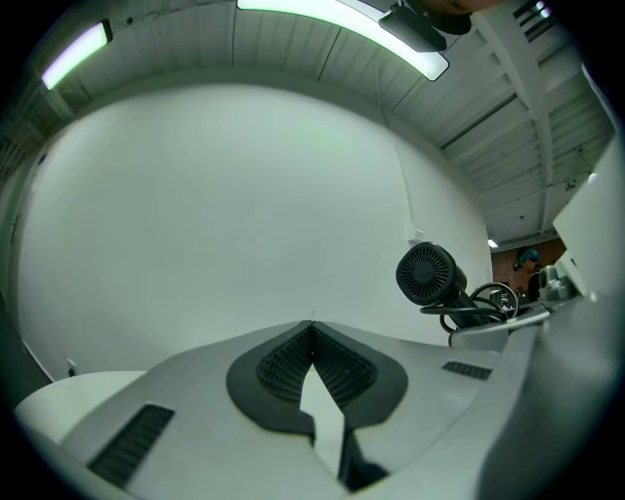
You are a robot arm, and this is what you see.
Q1. Say whether the surface at (380, 229) is located less than 100cm from the camera that shot this. Answer yes or no.
A1. yes

Q2. camera to the surface at (326, 317) distance pls
A2. 48.0cm

Q3. In terms of depth, which comes first from the camera: the surface at (378, 164) or the surface at (355, 379)?
A3. the surface at (355, 379)

Q4. hey which is further back, the surface at (203, 255) or the surface at (349, 117)
A4. the surface at (349, 117)

Q5. How much distance separates the camera from the surface at (439, 279)?
A5. 12.4cm

Q6. What's the straight distance from the surface at (378, 164) over to the surface at (380, 229)?
A6. 39.3cm

